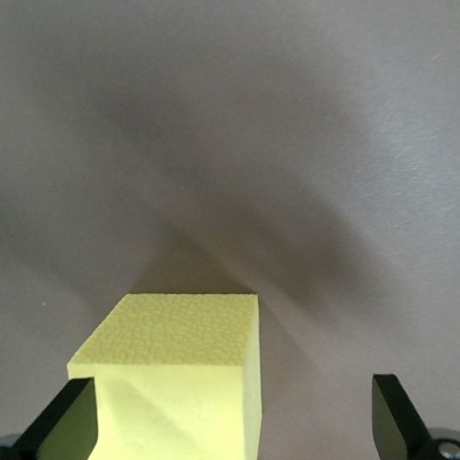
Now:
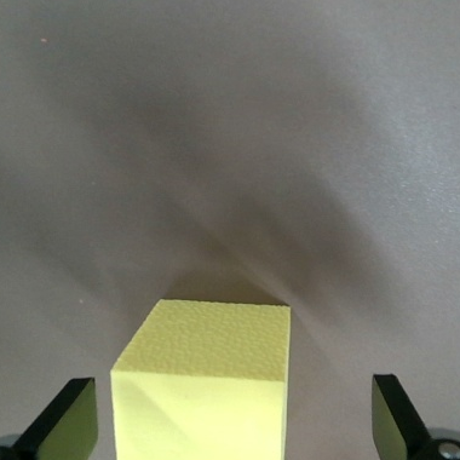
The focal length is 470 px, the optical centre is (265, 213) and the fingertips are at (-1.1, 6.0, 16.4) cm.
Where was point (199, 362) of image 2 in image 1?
[158, 351]
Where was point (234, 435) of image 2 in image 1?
[193, 424]
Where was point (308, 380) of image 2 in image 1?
[283, 374]
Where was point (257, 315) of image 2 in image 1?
[222, 304]
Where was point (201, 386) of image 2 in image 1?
[157, 375]
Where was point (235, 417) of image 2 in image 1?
[194, 405]
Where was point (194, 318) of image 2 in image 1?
[158, 310]
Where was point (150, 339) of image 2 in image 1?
[111, 332]
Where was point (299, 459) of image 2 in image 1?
[273, 453]
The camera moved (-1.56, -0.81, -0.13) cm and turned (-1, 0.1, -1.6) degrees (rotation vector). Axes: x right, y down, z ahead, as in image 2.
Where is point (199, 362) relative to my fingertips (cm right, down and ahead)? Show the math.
Same point in image 1: (158, 351)
Lens distortion: small
Corrected for the turn = (158, 351) rotated by (1, -0.1, 1.6) degrees = (154, 339)
Disparity in x = 154 − 199 = -45 px
Pixels from centre = 154 − 265 = -111 px
Depth = (focal length × move right − pixels from centre × move ahead) / disparity = (470 × (-1.56) − (-111) × (-0.13)) / (-45) = (-733.2 − 14.43) / (-45) = -747.63 / (-45) = 16.6 cm
Right of the camera = (x − centre x) × depth / focal length = (199 − 265) × 16.6 / 470 = -2.3 cm
Down from the camera = (y − centre y) × depth / focal length = (362 − 213) × 16.6 / 470 = 5.3 cm
From the fingertips = (right, down, depth) − fingertips = (-2.3, 5.3, 16.6) − (-1.1, 6.0, 16.4) = (-1.2, -0.7, 0.2) cm
Between the fingers? yes
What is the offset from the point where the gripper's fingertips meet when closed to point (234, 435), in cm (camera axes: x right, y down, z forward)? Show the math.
Same point in image 1: (193, 424)
Lens distortion: small
Corrected for the turn = (193, 424) rotated by (1, -0.1, 1.6) degrees = (187, 412)
Disparity in x = 187 − 234 = -47 px
Pixels from centre = 187 − 265 = -78 px
Depth = (focal length × move right − pixels from centre × move ahead) / disparity = (470 × (-1.56) − (-78) × (-0.13)) / (-47) = (-733.2 − 10.14) / (-47) = -743.34 / (-47) = 15.8 cm
Right of the camera = (x − centre x) × depth / focal length = (234 − 265) × 15.8 / 470 = -1.0 cm
Down from the camera = (y − centre y) × depth / focal length = (435 − 213) × 15.8 / 470 = 7.5 cm
From the fingertips = (right, down, depth) − fingertips = (-1.0, 7.5, 15.8) − (-1.1, 6.0, 16.4) = (0.1, 1.5, -0.6) cm
Between the fingers? maybe
